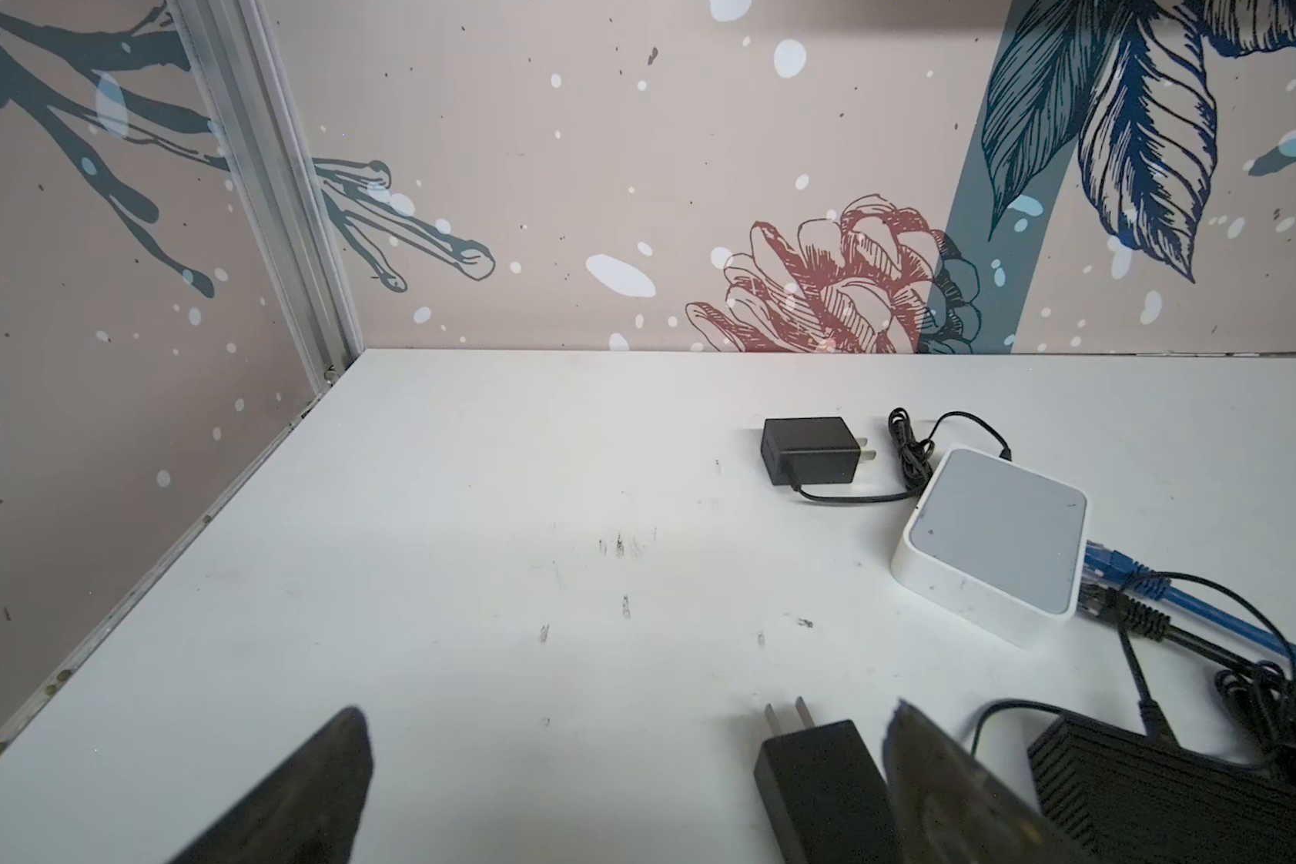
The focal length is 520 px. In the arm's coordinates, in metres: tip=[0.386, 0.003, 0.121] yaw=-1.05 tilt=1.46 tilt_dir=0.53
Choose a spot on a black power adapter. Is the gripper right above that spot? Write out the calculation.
Black power adapter: pixel (823, 797)
Spot straight below the gripper: below the image
Offset right in the image ~ 0.064 m
Offset up in the image ~ 0.027 m
Image right, in the arm's axes = (cos(yaw), sin(yaw)) = (cos(-1.05), sin(-1.05)) = (0.498, -0.867)
Image up, in the arm's axes = (-sin(yaw), cos(yaw)) = (0.867, 0.498)
Move = offset right * image right + offset up * image up = 0.064 * (0.498, -0.867) + 0.027 * (0.867, 0.498) = (0.055, -0.042) m
New position = tip + move = (0.386, 0.003) + (0.055, -0.042) = (0.441, -0.039) m
Length of the move = sqrt(0.055**2 + (-0.042)**2) = 0.069 m
Lined up (within 0.02 m)? 0.069 >= 0.02, so no
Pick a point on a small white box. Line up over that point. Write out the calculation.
Small white box: pixel (994, 540)
Spot straight below the gripper: below the image
Offset right in the image ~ 0.181 m
Offset up in the image ~ 0.130 m
Image right, in the arm's axes = (cos(yaw), sin(yaw)) = (cos(-1.05), sin(-1.05)) = (0.498, -0.867)
Image up, in the arm's axes = (-sin(yaw), cos(yaw)) = (0.867, 0.498)
Move = offset right * image right + offset up * image up = 0.181 * (0.498, -0.867) + 0.130 * (0.867, 0.498) = (0.203, -0.092) m
New position = tip + move = (0.386, 0.003) + (0.203, -0.092) = (0.589, -0.089) m
Length of the move = sqrt(0.203**2 + (-0.092)**2) = 0.223 m
Lined up to begin with (within 0.02 m)? 0.223 >= 0.02, so no
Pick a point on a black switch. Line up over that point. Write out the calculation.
Black switch: pixel (1183, 812)
Spot straight below the gripper: below the image
Offset right in the image ~ 0.178 m
Offset up in the image ~ 0.023 m
Image right, in the arm's axes = (cos(yaw), sin(yaw)) = (cos(-1.05), sin(-1.05)) = (0.498, -0.867)
Image up, in the arm's axes = (-sin(yaw), cos(yaw)) = (0.867, 0.498)
Move = offset right * image right + offset up * image up = 0.178 * (0.498, -0.867) + 0.023 * (0.867, 0.498) = (0.109, -0.143) m
New position = tip + move = (0.386, 0.003) + (0.109, -0.143) = (0.495, -0.140) m
Length of the move = sqrt(0.109**2 + (-0.143)**2) = 0.180 m
Lined up to begin with (within 0.02 m)? 0.180 >= 0.02, so no
